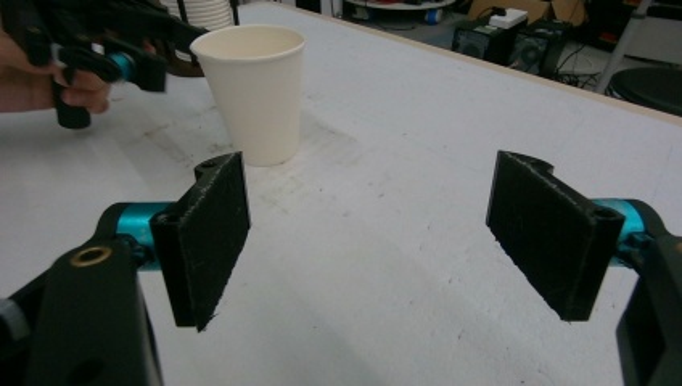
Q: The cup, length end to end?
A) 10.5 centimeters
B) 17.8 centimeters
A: A)
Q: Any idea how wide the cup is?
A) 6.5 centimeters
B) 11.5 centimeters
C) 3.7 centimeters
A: A)
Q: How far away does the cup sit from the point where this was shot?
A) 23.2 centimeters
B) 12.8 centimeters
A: A)
